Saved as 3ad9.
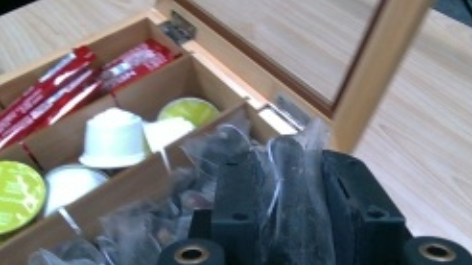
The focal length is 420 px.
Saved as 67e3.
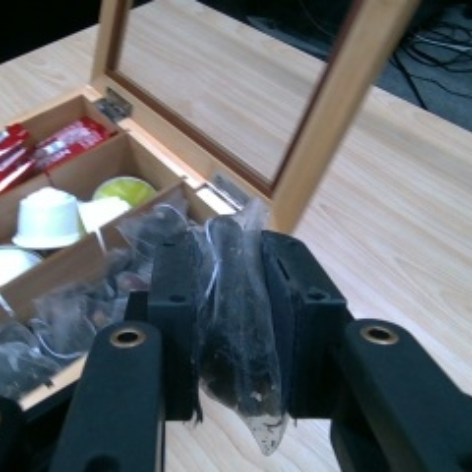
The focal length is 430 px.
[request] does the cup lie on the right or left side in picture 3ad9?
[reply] left
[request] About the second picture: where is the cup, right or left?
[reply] left
